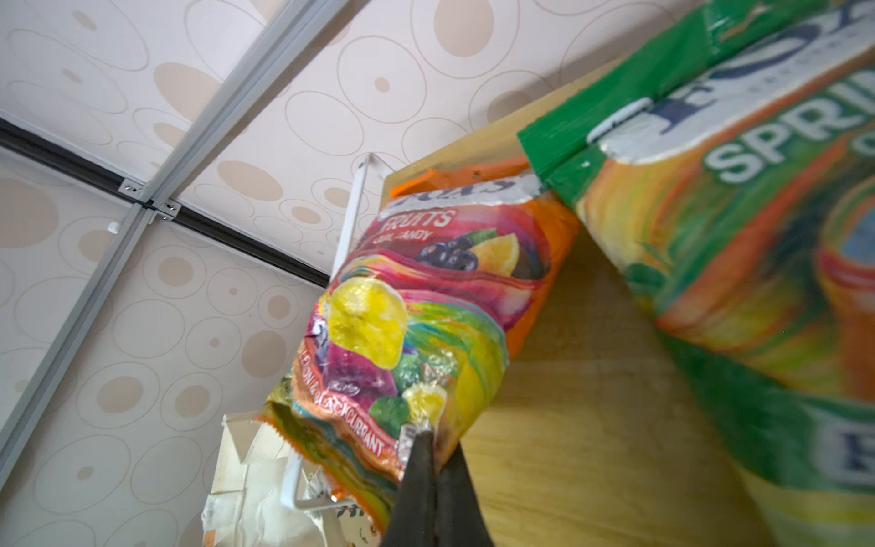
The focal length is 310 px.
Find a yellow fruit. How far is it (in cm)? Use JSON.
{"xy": [502, 255], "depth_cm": 9.9}
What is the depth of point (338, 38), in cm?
31.5
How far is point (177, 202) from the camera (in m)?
0.617
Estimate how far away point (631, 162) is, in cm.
8.8
